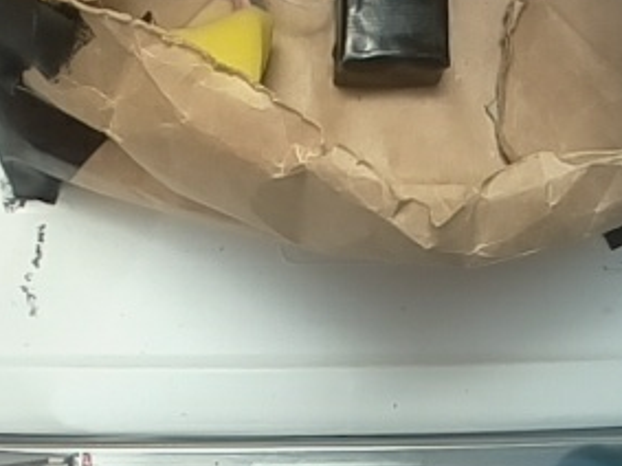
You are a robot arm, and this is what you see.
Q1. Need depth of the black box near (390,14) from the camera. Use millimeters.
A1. 278 mm

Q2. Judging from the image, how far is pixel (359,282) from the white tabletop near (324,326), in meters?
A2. 0.022 m

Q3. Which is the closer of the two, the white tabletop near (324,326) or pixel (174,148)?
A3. pixel (174,148)

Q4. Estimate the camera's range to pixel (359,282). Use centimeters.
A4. 28.8 cm

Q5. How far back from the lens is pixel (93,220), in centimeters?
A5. 28.5 cm

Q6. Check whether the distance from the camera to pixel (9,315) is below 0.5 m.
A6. yep

